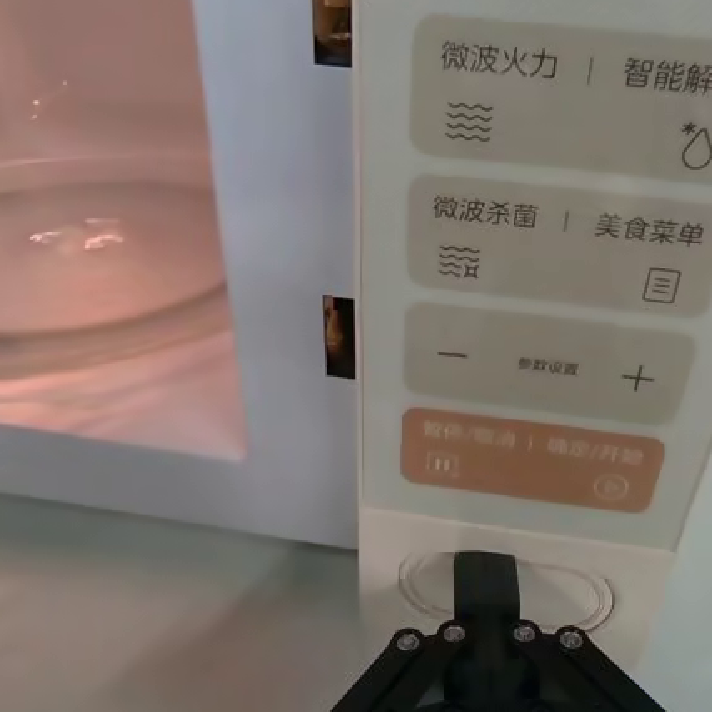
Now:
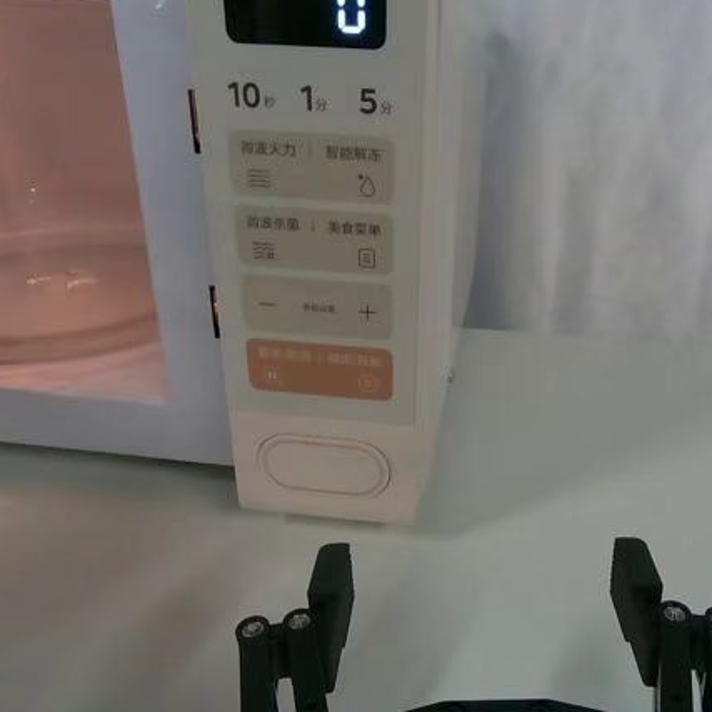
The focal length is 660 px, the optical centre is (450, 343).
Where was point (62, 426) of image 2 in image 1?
[87, 477]
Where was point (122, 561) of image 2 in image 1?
out of view
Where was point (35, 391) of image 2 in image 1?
[46, 430]
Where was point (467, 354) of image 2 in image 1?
hidden
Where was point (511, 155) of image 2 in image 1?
hidden
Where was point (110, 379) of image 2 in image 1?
[155, 409]
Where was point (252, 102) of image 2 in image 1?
out of view
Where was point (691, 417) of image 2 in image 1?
out of view
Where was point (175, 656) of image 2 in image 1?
out of view
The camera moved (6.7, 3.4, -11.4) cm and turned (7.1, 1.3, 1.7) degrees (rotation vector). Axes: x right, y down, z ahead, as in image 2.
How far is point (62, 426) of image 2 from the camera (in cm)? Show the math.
Same point in image 1: (87, 477)
Lens distortion: small
Corrected for the turn = (87, 477) rotated by (-7.1, -1.3, -1.7) degrees = (60, 579)
Parallax in y = 579 - 426 = 153 px
Pixels from centre = 579 - 343 = 236 px
Depth = (focal length * move down - pixels from centre * move ahead) / parallax = (660 * 3.4 - 236 * (-11.4)) / 153 = (2244 - (-2690.4)) / 153 = 4934.4 / 153 = 32.3 cm
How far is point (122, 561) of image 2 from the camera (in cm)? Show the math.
Same point in image 1: out of view, so can't triangulate
Depth by eye ≈ 27.9 cm
